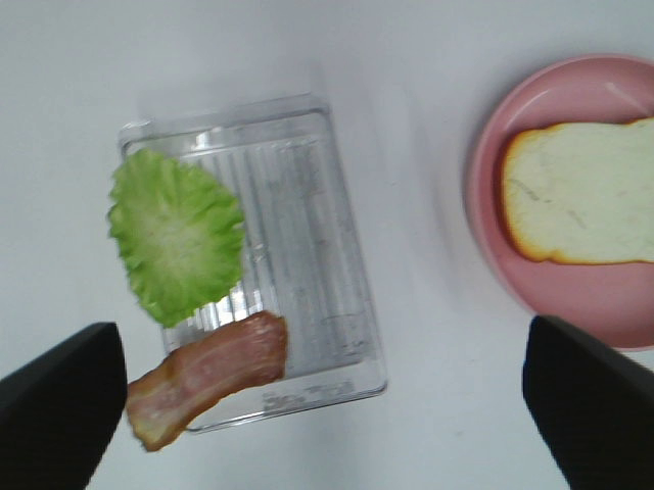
What lateral offset separates the plate at [607, 300] from the gripper's fingertips?
Answer: Close to 21 centimetres to the right.
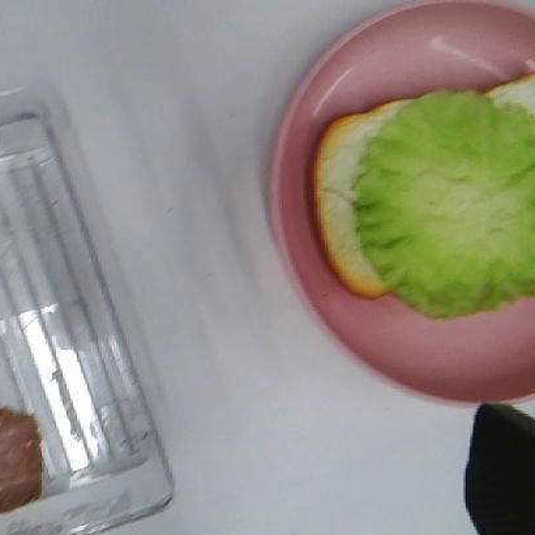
What lateral offset separates the plate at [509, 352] from the gripper's fingertips?
Answer: Close to 16 centimetres to the right.
